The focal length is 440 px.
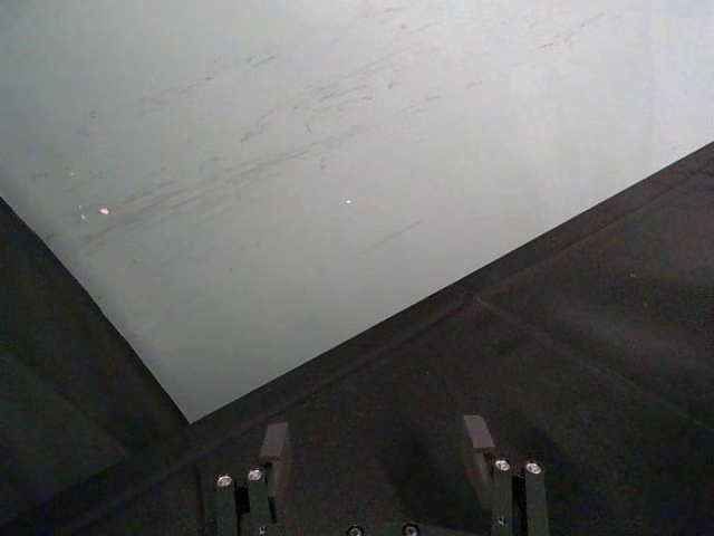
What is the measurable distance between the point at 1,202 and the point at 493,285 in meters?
0.592

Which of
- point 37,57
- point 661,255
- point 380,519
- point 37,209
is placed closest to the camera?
point 380,519

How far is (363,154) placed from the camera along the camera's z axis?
70.2 cm

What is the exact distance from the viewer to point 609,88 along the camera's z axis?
0.819 meters

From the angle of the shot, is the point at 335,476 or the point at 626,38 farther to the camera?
the point at 626,38

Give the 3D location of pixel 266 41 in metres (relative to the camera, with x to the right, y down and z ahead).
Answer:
(-0.129, -0.305, 0.607)

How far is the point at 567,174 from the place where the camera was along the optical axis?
0.847 meters

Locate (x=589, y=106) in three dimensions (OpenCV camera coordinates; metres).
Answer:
(0.431, -0.289, 0.815)

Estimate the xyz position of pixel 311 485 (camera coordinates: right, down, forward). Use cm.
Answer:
(-3.3, 15.6, 30.4)

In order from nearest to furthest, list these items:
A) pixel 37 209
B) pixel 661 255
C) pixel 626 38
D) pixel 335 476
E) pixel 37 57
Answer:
1. pixel 335 476
2. pixel 661 255
3. pixel 37 57
4. pixel 37 209
5. pixel 626 38

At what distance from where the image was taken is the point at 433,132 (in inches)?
28.68

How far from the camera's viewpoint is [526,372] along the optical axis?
323 millimetres

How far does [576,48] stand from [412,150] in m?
0.355

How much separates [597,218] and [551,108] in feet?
1.345

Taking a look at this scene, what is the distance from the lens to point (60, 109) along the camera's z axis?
0.556m

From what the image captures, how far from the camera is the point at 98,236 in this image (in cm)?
61.7

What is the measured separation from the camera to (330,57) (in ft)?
2.103

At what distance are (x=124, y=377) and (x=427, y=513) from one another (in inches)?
20.77

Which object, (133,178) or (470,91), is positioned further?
(470,91)

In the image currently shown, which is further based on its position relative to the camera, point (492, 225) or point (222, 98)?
point (492, 225)

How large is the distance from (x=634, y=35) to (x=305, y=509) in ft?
3.106

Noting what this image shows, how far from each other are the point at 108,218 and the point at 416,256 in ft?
1.614

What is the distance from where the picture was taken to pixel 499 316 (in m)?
0.387
